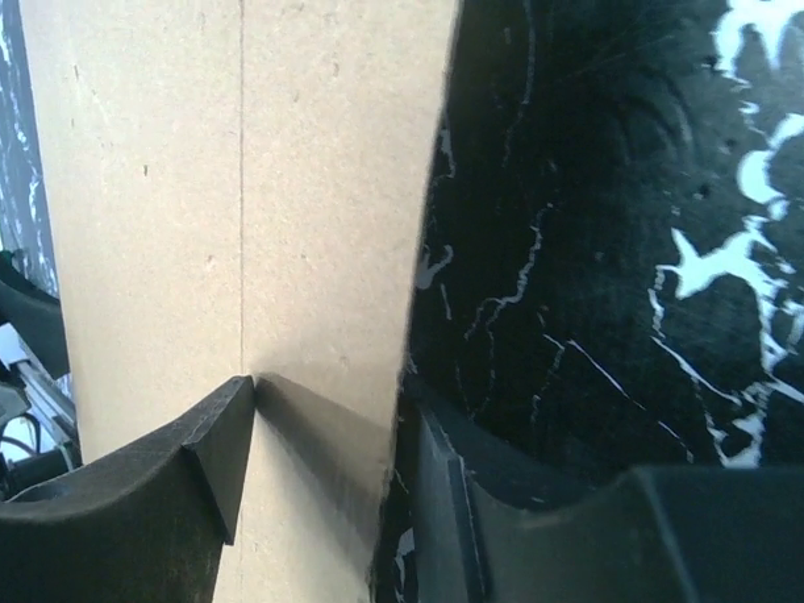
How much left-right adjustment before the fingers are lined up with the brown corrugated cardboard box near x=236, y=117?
left 20mm
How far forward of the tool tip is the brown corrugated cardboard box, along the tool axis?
about 43mm
